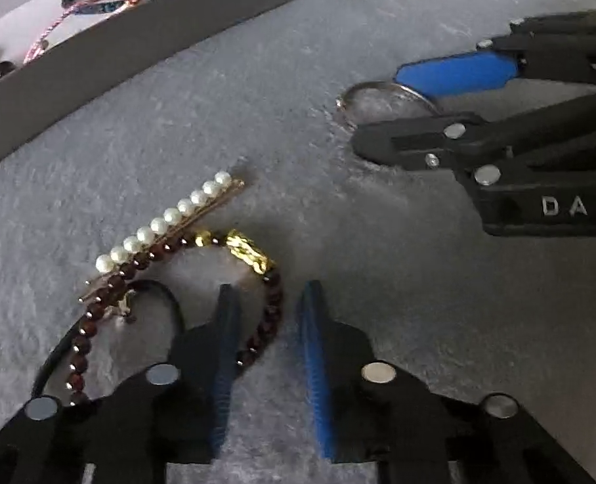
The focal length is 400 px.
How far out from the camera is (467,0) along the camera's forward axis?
0.789ft

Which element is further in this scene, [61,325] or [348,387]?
[61,325]

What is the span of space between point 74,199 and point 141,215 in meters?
0.030

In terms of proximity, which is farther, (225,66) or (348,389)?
(225,66)

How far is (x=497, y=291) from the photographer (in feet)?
0.393

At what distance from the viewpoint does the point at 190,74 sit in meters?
0.175

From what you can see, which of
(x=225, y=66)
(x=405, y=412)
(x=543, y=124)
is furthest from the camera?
(x=225, y=66)

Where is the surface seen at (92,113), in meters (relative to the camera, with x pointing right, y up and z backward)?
(-0.093, 0.057, -0.160)

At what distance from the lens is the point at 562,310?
0.379 feet

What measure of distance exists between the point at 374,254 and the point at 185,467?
3.34 inches

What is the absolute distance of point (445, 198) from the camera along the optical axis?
5.51 inches

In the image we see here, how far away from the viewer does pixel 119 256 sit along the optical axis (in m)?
0.121

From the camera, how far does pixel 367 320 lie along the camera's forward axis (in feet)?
0.380

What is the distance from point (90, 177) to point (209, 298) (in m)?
0.071

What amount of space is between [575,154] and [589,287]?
0.065 metres

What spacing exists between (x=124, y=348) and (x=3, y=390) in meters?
0.045

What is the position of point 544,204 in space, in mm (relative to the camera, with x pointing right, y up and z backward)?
(61, 8, -87)

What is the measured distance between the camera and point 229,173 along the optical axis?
14.4 centimetres

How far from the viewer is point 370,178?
14.4 cm

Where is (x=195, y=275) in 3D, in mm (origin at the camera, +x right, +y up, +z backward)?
(-32, -11, -122)

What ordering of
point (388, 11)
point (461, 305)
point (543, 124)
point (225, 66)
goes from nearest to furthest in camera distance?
point (543, 124) < point (461, 305) < point (225, 66) < point (388, 11)

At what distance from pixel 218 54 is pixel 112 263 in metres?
0.122

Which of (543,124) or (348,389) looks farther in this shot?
(543,124)
